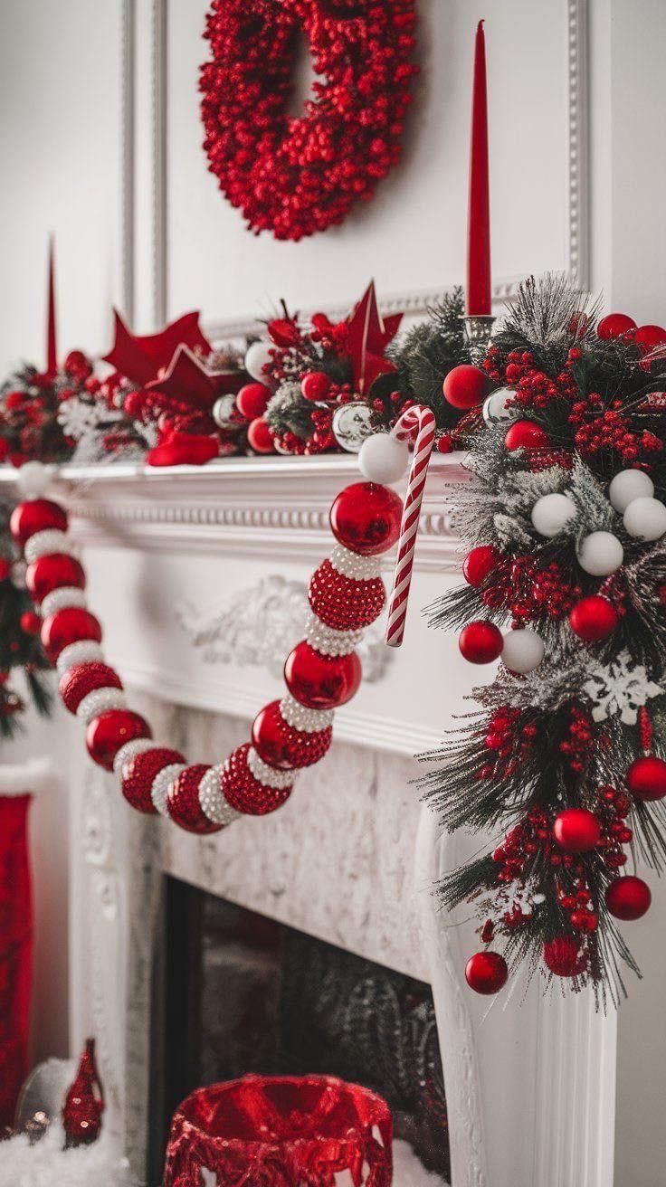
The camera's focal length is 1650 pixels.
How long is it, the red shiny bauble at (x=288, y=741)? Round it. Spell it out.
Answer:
Six centimetres
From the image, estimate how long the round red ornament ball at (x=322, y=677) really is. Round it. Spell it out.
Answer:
Six centimetres
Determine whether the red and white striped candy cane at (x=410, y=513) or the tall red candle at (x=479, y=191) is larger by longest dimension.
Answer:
The tall red candle
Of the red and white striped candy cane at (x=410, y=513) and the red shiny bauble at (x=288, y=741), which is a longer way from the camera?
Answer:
The red shiny bauble
